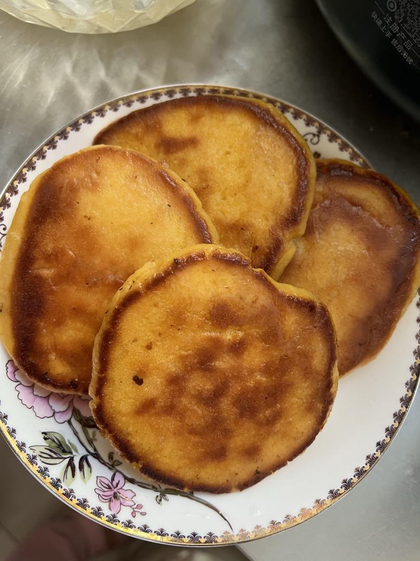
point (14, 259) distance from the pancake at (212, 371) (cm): 10
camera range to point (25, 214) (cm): 34
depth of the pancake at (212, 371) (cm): 34
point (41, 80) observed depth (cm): 41
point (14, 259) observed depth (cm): 34
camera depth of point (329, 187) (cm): 37
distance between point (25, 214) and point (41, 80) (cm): 11
